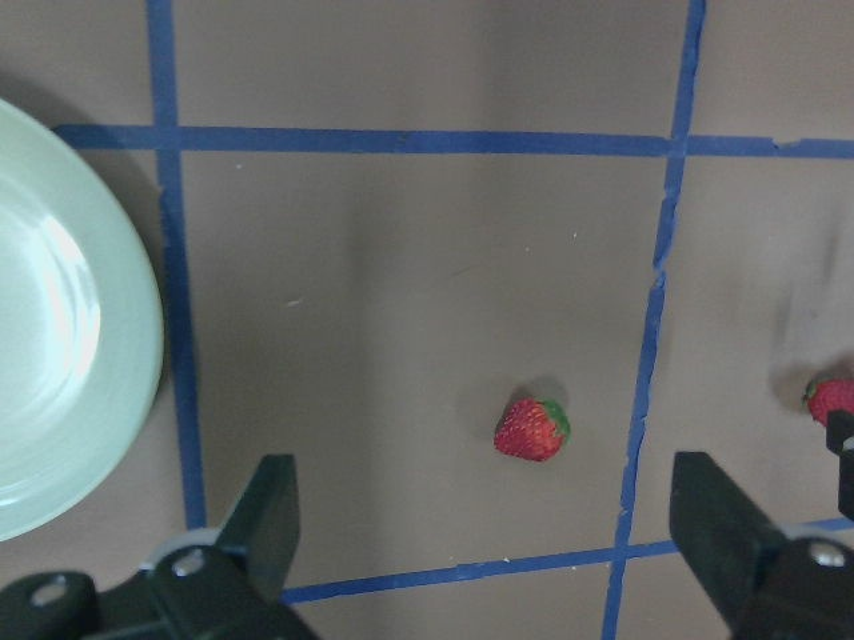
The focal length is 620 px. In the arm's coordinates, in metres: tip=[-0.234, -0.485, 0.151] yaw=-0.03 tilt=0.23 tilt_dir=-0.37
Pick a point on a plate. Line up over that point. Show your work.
Plate: pixel (82, 314)
Spot straight below the gripper: (398, 311)
Offset right in the image ≈ -0.137 m
Offset up in the image ≈ 0.012 m
Image right, in the arm's axes = (cos(yaw), sin(yaw)) = (cos(-0.03), sin(-0.03)) = (1.000, -0.030)
Image up, in the arm's axes = (-sin(yaw), cos(yaw)) = (0.030, 1.000)
Move = offset right · image right + offset up · image up = -0.137 · (1.000, -0.030) + 0.012 · (0.030, 1.000) = (-0.137, 0.016) m
Target = tip + move = (-0.234, -0.485) + (-0.137, 0.016) = (-0.371, -0.469) m
Distance to move = √((-0.137)² + 0.016²) = 0.138 m
Lined up before moving (within 0.02 m)? 0.138 ≥ 0.02, so no
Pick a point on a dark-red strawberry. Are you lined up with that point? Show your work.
Dark-red strawberry: pixel (531, 432)
Spot straight below the gripper: (398, 311)
Offset right in the image ≈ 0.060 m
Offset up in the image ≈ -0.060 m
Image right, in the arm's axes = (cos(yaw), sin(yaw)) = (cos(-0.03), sin(-0.03)) = (1.000, -0.030)
Image up, in the arm's axes = (-sin(yaw), cos(yaw)) = (0.030, 1.000)
Move = offset right · image right + offset up · image up = 0.060 · (1.000, -0.030) + (-0.060) · (0.030, 1.000) = (0.058, -0.062) m
Target = tip + move = (-0.234, -0.485) + (0.058, -0.062) = (-0.176, -0.547) m
Distance to move = √(0.058² + (-0.062)²) = 0.085 m
Lined up (within 0.02 m)? 0.085 ≥ 0.02, so no
